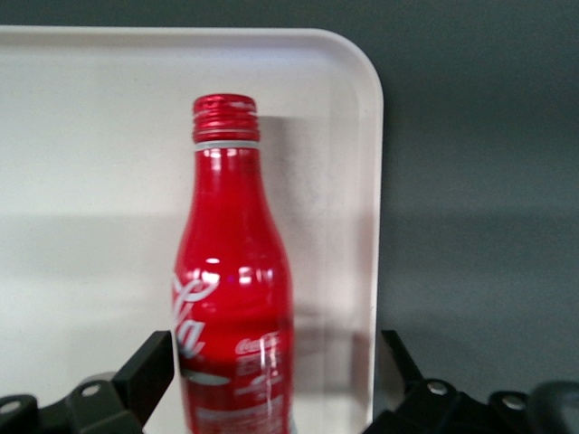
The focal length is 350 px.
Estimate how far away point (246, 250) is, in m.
0.13
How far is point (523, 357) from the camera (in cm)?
18.8
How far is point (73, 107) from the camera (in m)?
0.17
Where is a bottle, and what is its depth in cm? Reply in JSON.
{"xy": [232, 279], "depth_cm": 13.0}
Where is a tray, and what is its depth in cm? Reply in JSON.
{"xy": [97, 163], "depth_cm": 17.7}
